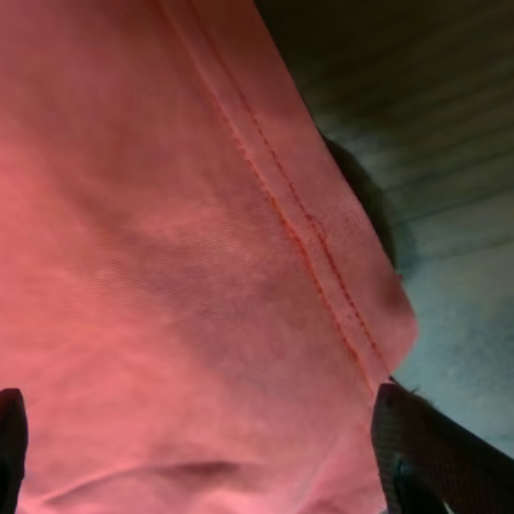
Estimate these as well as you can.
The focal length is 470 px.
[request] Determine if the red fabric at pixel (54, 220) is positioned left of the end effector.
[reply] Yes.
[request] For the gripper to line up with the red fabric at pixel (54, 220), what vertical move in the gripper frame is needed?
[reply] Up by 23 millimeters.
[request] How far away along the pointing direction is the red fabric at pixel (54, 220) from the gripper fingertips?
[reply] About 58 millimeters.
